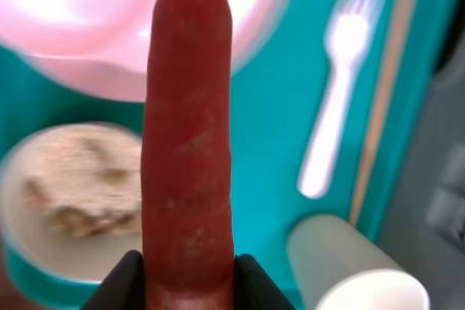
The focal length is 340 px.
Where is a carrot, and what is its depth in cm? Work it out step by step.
Pixel: (186, 217)
Edge pixels: (143, 148), (229, 147)
Size in pixels = √((229 - 143)² + (148 - 147)²) = 86 px
Physical size ≈ 2.1 cm
Depth = focal length × physical size / size in pixels = 340 × 2.1 / 86 = 8.3 cm
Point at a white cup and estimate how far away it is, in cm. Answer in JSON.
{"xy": [367, 299], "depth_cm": 23.3}
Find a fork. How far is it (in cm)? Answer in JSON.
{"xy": [355, 17], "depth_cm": 22.3}
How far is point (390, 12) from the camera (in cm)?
22.8
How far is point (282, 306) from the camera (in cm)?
6.4
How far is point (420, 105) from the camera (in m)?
0.240
